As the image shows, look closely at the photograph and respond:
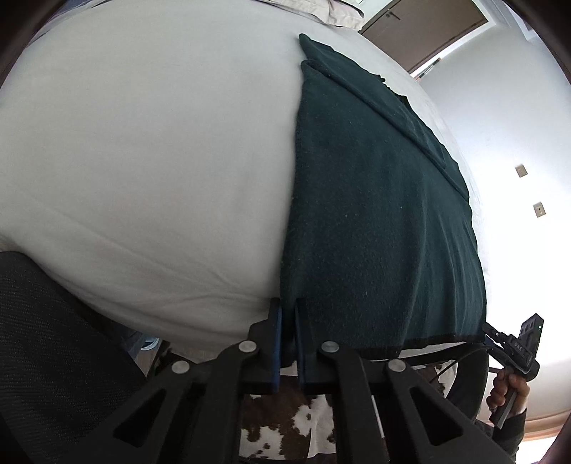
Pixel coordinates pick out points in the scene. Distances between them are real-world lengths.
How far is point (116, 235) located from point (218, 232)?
2.18 inches

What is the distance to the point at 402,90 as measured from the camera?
46.9 centimetres

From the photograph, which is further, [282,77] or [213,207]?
[282,77]

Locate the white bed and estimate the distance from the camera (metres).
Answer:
[150,161], 0.101 metres

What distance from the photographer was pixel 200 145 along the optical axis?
0.12m

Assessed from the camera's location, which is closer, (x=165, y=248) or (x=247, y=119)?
(x=165, y=248)

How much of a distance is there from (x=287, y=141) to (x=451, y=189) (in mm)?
366

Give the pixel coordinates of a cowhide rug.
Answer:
[286, 421]

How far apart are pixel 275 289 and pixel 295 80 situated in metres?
0.22

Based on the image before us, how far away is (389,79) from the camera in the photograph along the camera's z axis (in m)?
0.45

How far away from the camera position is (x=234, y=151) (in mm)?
129

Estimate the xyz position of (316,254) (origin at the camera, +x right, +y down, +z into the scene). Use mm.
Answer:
(18, 6, 131)

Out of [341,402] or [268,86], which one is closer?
[341,402]

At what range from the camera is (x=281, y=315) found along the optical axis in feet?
0.35

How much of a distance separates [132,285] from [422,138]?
0.45 metres

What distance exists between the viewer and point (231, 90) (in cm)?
14.5

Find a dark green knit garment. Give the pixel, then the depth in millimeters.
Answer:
(378, 214), 167 millimeters

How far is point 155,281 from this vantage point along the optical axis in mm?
92

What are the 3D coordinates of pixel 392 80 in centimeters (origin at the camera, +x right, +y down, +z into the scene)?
(31.3, -48.4, 45.6)

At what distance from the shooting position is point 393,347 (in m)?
0.13
